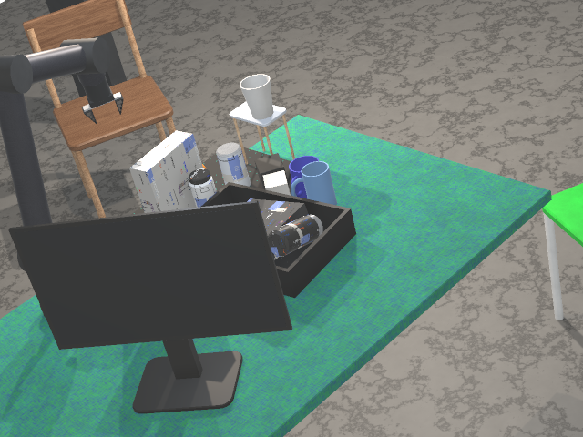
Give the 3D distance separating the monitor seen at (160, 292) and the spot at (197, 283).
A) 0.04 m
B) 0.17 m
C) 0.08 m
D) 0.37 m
C

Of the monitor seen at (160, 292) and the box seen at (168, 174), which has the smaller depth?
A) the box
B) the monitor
B

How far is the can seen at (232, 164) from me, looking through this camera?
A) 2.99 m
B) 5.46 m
A

